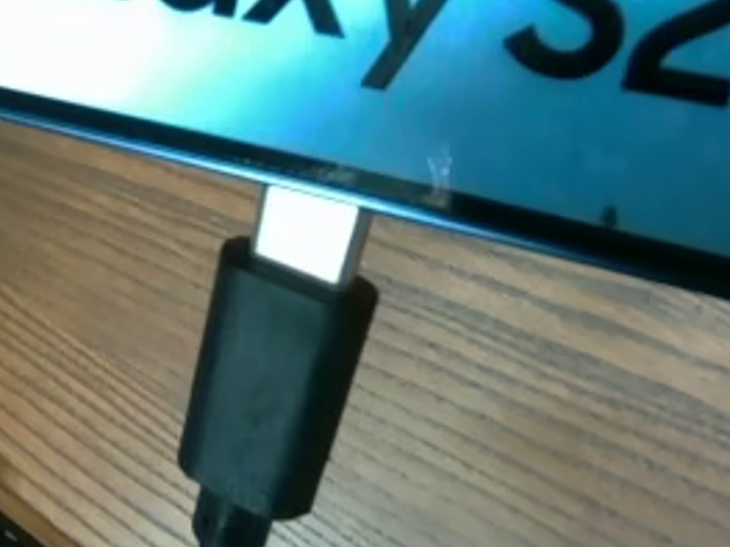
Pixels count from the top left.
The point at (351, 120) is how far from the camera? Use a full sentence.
The point at (351, 120) has a depth from the camera of 6 cm.
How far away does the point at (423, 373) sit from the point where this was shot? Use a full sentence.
Measured from the camera, the point at (423, 373) is 31 cm away.
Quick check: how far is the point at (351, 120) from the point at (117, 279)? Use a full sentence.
The point at (351, 120) and the point at (117, 279) are 29 cm apart.
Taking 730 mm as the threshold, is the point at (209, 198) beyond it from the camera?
No.
